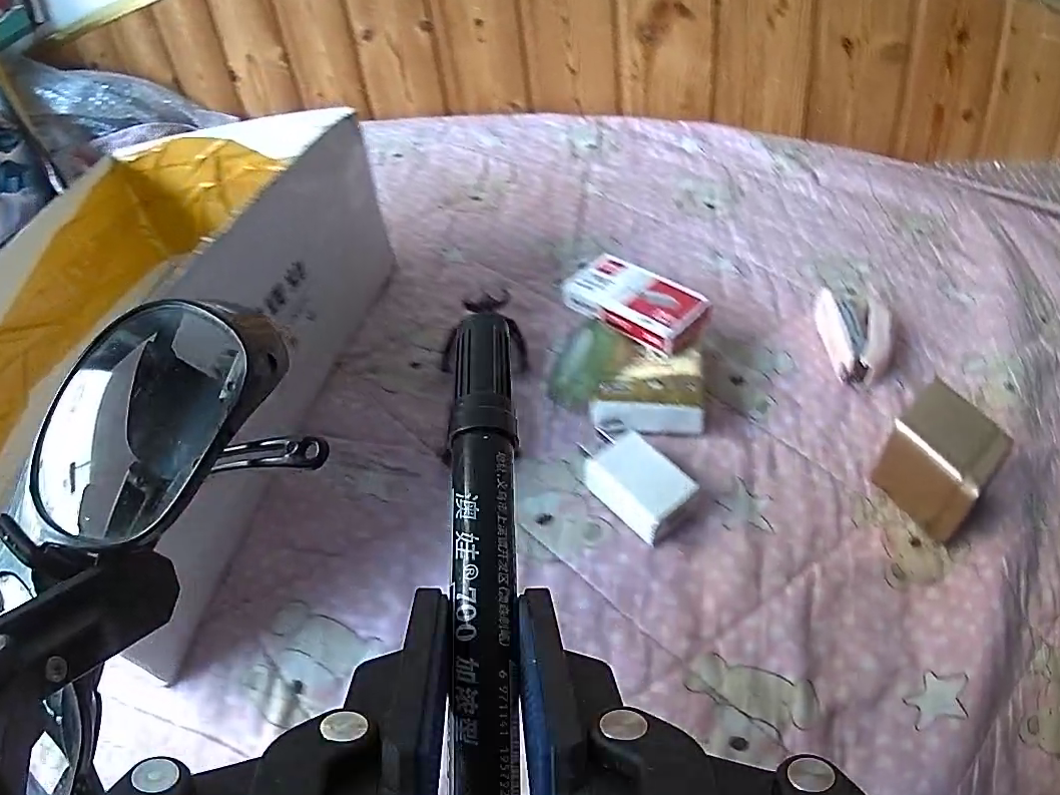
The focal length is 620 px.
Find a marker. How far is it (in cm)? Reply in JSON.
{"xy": [480, 570], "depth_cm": 11.8}
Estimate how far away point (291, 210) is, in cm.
27.6
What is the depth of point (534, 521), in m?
0.27
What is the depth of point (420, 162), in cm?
51.2
